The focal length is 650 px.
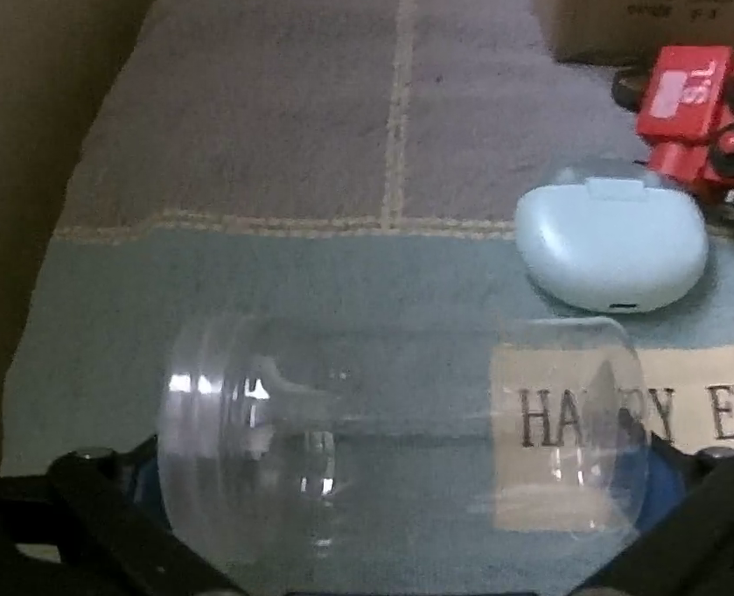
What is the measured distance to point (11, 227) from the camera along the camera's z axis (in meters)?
0.279

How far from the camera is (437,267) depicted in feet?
0.632

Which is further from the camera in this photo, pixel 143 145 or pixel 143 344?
pixel 143 145

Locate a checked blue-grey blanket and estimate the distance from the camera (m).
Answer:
(287, 68), 0.247 m

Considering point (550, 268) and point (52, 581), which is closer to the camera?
point (52, 581)

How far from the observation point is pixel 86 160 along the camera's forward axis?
0.752 feet

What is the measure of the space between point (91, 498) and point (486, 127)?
183 mm

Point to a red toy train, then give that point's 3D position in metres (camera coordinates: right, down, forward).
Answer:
(707, 121), at (0.103, -0.053, 0.174)

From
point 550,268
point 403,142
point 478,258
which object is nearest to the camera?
point 550,268

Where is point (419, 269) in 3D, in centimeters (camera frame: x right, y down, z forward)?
(1.5, -0.8, 19.3)

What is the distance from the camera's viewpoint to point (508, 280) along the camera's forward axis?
0.188m

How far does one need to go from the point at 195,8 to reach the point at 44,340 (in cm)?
17.5

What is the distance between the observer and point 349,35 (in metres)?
0.256

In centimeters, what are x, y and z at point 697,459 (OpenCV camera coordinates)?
(5.8, 3.0, 10.3)

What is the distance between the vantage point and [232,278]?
19.6cm

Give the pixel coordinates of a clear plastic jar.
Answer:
(401, 445)

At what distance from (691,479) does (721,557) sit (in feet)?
0.104

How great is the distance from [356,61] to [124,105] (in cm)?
9.6

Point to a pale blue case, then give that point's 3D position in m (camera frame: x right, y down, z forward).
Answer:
[611, 243], at (0.066, -0.014, 0.167)

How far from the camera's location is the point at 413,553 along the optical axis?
14.1 cm

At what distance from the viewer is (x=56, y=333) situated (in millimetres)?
190
